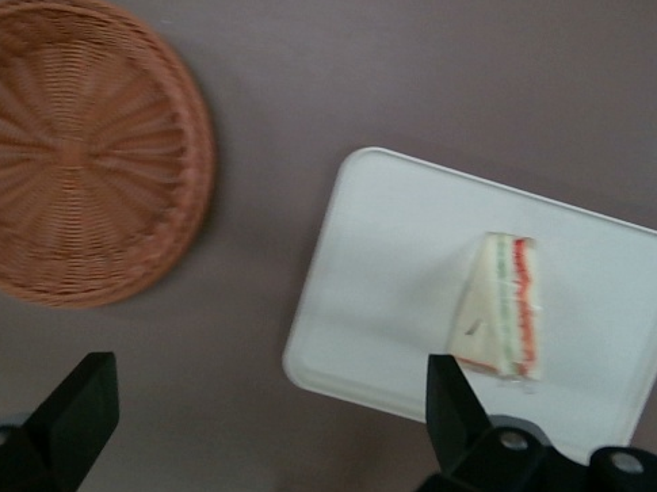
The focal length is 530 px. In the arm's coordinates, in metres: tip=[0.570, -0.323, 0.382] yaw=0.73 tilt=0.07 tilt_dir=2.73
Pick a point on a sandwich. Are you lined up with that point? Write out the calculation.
Sandwich: at (504, 306)
Where the gripper would land: (312, 205)
Gap right in the image ≈ 0.196 m
Gap up in the image ≈ -0.107 m
Image right, in the arm's axes = (cos(yaw), sin(yaw)) = (cos(0.73), sin(0.73)) = (0.745, 0.667)
Image up, in the arm's axes = (-sin(yaw), cos(yaw)) = (-0.667, 0.745)
Move = gap right × image right + gap up × image up = 0.196 × (0.745, 0.667) + (-0.107) × (-0.667, 0.745) = (0.217, 0.051) m
Goal = tip + move = (0.570, -0.323) + (0.217, 0.051) = (0.787, -0.272) m
Length of the move = √(0.217² + 0.051²) = 0.223 m
Lined up (within 0.02 m)? 0.223 ≥ 0.02, so no
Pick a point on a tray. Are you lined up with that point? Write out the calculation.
Tray: at (393, 266)
Where the gripper would land: (312, 205)
Gap right in the image ≈ 0.082 m
Gap up in the image ≈ -0.064 m
Image right, in the arm's axes = (cos(yaw), sin(yaw)) = (cos(0.73), sin(0.73)) = (0.745, 0.667)
Image up, in the arm's axes = (-sin(yaw), cos(yaw)) = (-0.667, 0.745)
Move = gap right × image right + gap up × image up = 0.082 × (0.745, 0.667) + (-0.064) × (-0.667, 0.745) = (0.104, 0.007) m
Goal = tip + move = (0.570, -0.323) + (0.104, 0.007) = (0.674, -0.316) m
Length of the move = √(0.104² + 0.007²) = 0.104 m
Lined up (within 0.02 m)? 0.104 ≥ 0.02, so no
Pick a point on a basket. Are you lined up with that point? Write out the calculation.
Basket: at (61, 144)
Where the gripper would land: (312, 205)
Gap right in the image ≈ -0.248 m
Gap up in the image ≈ 0.066 m
Image right, in the arm's axes = (cos(yaw), sin(yaw)) = (cos(0.73), sin(0.73)) = (0.745, 0.667)
Image up, in the arm's axes = (-sin(yaw), cos(yaw)) = (-0.667, 0.745)
Move = gap right × image right + gap up × image up = -0.248 × (0.745, 0.667) + 0.066 × (-0.667, 0.745) = (-0.229, -0.116) m
Goal = tip + move = (0.570, -0.323) + (-0.229, -0.116) = (0.341, -0.439) m
Length of the move = √((-0.229)² + (-0.116)²) = 0.257 m
Lined up (within 0.02 m)? 0.257 ≥ 0.02, so no
